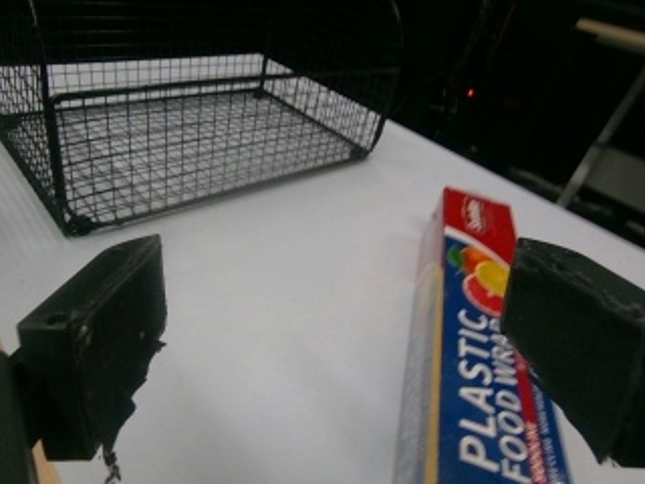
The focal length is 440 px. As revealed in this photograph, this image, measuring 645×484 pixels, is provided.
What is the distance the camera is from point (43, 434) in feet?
0.20

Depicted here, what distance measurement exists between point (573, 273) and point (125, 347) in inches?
3.10

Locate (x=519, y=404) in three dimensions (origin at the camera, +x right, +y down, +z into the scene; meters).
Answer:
(0.083, 0.069, 0.193)

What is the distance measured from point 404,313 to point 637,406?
0.24 meters

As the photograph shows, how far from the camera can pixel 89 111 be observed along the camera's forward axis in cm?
43.5

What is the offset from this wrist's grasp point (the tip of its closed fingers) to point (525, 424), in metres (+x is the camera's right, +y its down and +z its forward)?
(0.082, 0.068, 0.072)

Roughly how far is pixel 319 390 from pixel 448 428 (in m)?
0.08

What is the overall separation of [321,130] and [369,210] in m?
0.16

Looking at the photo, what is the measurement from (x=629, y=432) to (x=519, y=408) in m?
0.14

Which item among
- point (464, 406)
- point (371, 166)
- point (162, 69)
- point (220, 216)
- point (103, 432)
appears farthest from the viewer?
point (162, 69)

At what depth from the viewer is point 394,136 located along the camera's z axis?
0.56m

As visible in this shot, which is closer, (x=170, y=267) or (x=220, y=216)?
(x=170, y=267)

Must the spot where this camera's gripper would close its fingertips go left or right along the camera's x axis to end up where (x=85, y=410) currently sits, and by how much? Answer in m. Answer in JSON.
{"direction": "left", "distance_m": 0.035}

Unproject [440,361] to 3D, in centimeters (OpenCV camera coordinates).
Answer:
(5.3, 5.5, 20.4)

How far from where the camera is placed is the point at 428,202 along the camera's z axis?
0.44 m

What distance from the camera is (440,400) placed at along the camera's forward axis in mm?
186

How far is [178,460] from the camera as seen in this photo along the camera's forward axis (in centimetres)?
19.3

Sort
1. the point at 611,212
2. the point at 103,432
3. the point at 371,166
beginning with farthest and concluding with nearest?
the point at 611,212, the point at 371,166, the point at 103,432

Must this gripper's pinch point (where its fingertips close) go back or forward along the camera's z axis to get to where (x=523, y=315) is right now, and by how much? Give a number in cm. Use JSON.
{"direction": "back", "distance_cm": 2.3}

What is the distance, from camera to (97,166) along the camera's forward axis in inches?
14.04

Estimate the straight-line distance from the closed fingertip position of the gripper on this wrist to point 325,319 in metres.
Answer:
0.17

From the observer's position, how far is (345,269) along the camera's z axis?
1.071ft

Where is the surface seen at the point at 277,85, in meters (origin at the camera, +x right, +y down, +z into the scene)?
(-0.064, -0.218, 0.608)

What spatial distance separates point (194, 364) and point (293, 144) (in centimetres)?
29.6

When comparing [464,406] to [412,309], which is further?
[412,309]

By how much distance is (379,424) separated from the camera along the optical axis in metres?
0.23
